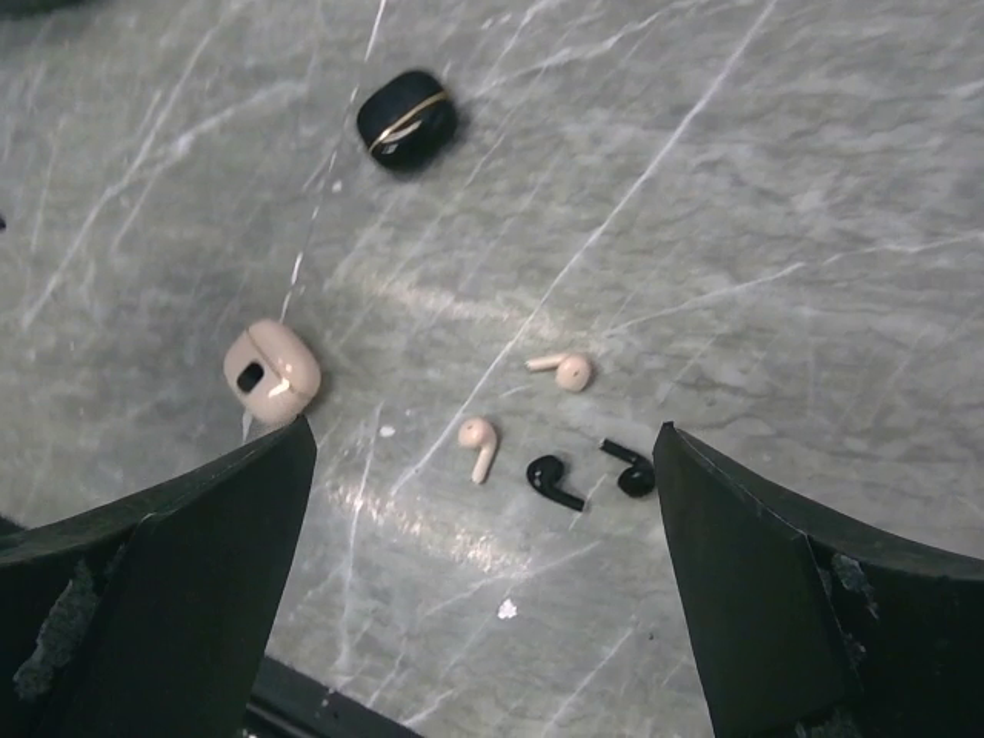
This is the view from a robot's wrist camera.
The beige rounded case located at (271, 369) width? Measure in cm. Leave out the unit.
5.3
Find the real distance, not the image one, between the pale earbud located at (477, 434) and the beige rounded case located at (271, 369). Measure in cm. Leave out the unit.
11.5
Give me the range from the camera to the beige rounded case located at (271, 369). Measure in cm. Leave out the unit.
31.2
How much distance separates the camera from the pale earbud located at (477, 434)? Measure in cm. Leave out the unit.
28.8
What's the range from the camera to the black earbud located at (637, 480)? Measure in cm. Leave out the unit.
26.8
